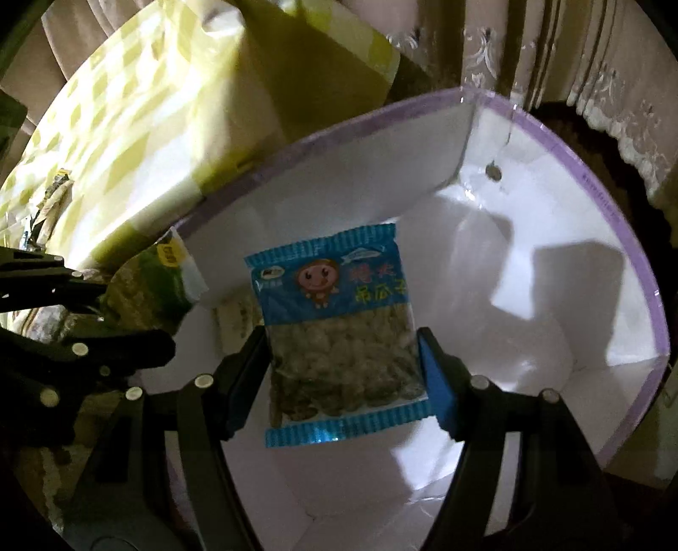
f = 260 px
Input: I'm about to grab the blue seed pack. How wide is it?
a. 13 centimeters
b. 6 centimeters
Output: b
